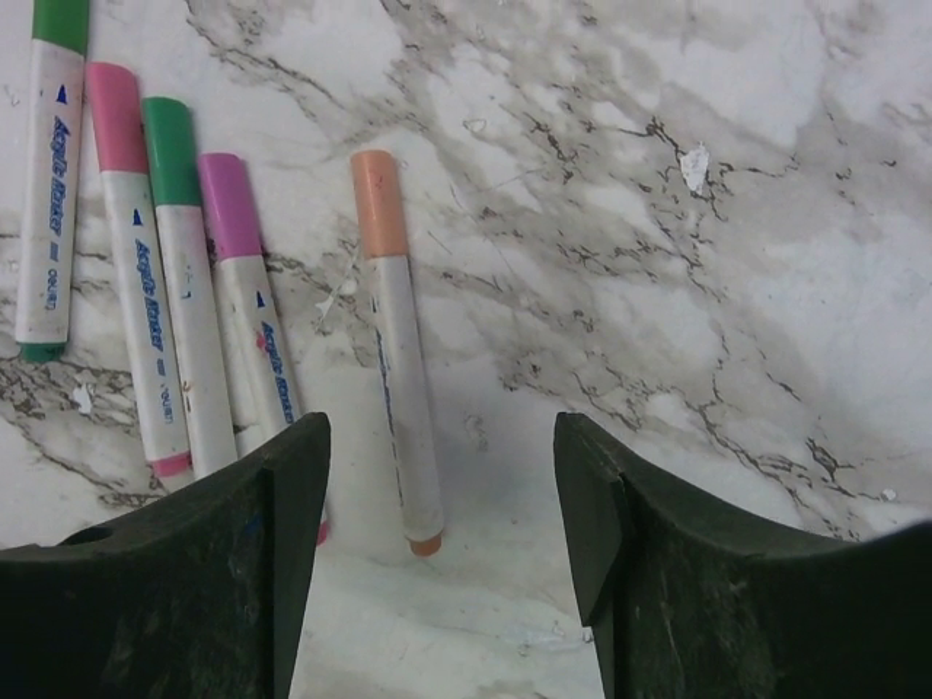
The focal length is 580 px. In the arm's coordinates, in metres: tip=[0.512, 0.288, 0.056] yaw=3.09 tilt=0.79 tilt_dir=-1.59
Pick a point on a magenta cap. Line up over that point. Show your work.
Magenta cap: pixel (111, 83)
Spot straight below the gripper: (449, 401)
Offset right in the picture ≈ -0.096 m
Offset up in the picture ≈ 0.094 m
Picture right, in the arm's axes = (cos(yaw), sin(yaw)) = (cos(3.09), sin(3.09)) = (-0.999, 0.052)
Picture up, in the arm's axes = (-sin(yaw), cos(yaw)) = (-0.052, -0.999)
Move = offset right * picture right + offset up * picture up = -0.096 * (-0.999, 0.052) + 0.094 * (-0.052, -0.999) = (0.091, -0.099) m
New position = tip + move = (0.512, 0.288) + (0.091, -0.099) = (0.603, 0.189) m
Length of the move = sqrt(0.091^2 + (-0.099)^2) = 0.134 m
Lined up before moving (within 0.02 m)? 0.134 >= 0.02, so no
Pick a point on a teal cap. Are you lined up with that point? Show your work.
Teal cap: pixel (166, 117)
Spot straight below the gripper: (449, 401)
Offset right in the picture ≈ -0.080 m
Offset up in the picture ≈ 0.085 m
Picture right, in the arm's axes = (cos(yaw), sin(yaw)) = (cos(3.09), sin(3.09)) = (-0.999, 0.052)
Picture up, in the arm's axes = (-sin(yaw), cos(yaw)) = (-0.052, -0.999)
Move = offset right * picture right + offset up * picture up = -0.080 * (-0.999, 0.052) + 0.085 * (-0.052, -0.999) = (0.076, -0.089) m
New position = tip + move = (0.512, 0.288) + (0.076, -0.089) = (0.588, 0.199) m
Length of the move = sqrt(0.076^2 + (-0.089)^2) = 0.117 m
Lined up (within 0.02 m)? 0.117 >= 0.02, so no
